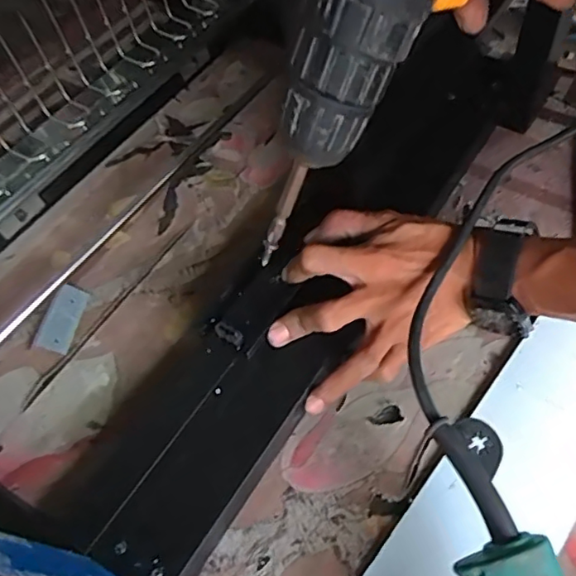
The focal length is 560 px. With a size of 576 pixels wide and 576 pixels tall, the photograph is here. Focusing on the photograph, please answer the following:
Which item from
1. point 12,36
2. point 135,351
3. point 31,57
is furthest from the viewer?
point 12,36

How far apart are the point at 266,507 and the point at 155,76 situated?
36.8 centimetres

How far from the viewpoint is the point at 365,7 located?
191 mm

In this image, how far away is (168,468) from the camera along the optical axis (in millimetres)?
323

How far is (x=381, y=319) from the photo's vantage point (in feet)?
1.14

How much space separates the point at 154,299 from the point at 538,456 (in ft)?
0.92

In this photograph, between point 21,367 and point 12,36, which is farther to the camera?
point 12,36

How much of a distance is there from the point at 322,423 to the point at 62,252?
0.24 m

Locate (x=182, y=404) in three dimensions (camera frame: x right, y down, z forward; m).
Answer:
(-0.064, 0.072, 0.351)

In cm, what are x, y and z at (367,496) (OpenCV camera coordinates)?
(4.7, 12.3, 32.2)

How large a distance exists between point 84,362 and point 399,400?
0.700 feet

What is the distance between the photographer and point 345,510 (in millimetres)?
319

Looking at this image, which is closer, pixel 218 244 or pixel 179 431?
pixel 179 431

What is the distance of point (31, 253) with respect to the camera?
1.488 feet

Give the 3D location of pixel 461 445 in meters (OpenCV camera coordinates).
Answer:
(0.088, 0.080, 0.272)

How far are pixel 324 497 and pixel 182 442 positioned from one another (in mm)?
89

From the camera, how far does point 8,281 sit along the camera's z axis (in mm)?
441

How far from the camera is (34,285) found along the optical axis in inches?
17.00

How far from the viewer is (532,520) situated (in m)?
0.30

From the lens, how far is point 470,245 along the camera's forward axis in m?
0.35

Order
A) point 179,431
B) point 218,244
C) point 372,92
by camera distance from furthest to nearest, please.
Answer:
point 218,244
point 179,431
point 372,92

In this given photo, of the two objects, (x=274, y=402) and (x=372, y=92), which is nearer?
(x=372, y=92)

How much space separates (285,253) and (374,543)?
19.5 cm
